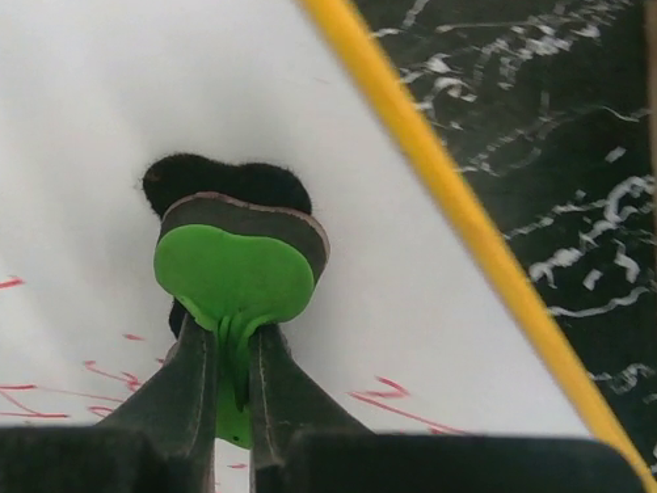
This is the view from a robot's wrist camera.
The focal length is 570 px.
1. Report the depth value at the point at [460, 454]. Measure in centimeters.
about 3.5 cm
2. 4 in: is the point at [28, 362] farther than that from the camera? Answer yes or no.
yes
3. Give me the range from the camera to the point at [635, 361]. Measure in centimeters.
about 34.8 cm
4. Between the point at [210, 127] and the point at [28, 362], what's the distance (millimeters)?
about 132 mm
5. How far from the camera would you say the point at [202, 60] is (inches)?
about 4.4 in
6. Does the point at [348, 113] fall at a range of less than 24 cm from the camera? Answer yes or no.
yes
